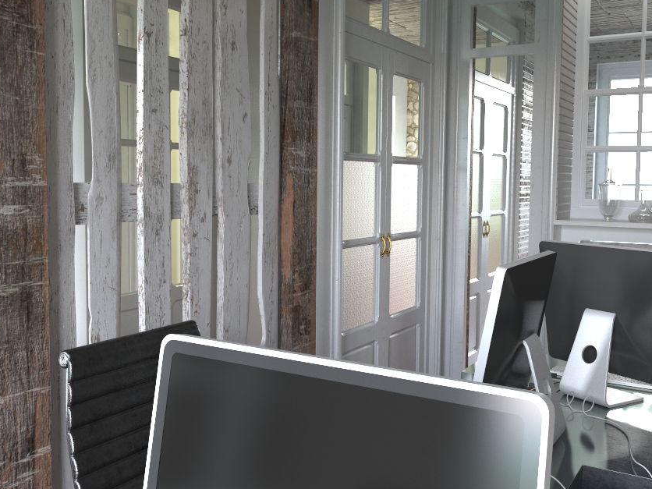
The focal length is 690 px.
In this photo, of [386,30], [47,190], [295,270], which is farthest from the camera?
[386,30]

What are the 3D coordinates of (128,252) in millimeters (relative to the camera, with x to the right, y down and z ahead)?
(-1466, 56, 5195)

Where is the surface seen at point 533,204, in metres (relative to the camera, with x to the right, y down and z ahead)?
(1.17, -0.22, 3.83)

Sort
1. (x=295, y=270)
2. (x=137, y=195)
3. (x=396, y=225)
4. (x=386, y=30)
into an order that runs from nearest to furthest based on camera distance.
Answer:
(x=137, y=195) < (x=295, y=270) < (x=386, y=30) < (x=396, y=225)

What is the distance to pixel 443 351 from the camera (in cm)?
419

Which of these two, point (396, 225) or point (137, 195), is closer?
point (137, 195)

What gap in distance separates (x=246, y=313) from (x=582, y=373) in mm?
1211

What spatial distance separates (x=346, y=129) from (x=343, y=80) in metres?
0.28

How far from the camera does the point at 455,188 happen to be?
4.07 m

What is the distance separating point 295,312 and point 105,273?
949mm

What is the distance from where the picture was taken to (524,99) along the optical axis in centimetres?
531

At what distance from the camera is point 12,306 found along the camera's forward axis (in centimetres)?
176

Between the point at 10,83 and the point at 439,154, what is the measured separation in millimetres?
2672

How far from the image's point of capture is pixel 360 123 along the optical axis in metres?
3.30

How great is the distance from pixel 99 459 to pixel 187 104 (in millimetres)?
1179

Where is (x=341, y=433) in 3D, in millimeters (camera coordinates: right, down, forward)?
(16, 198, 729)

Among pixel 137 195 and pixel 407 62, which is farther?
pixel 407 62

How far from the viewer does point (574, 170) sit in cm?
402

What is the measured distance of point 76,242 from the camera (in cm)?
374

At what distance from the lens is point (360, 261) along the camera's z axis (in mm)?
3378

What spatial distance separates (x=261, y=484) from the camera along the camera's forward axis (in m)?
0.78

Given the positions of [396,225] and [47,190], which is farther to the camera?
[396,225]

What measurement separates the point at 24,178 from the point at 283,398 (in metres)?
1.26
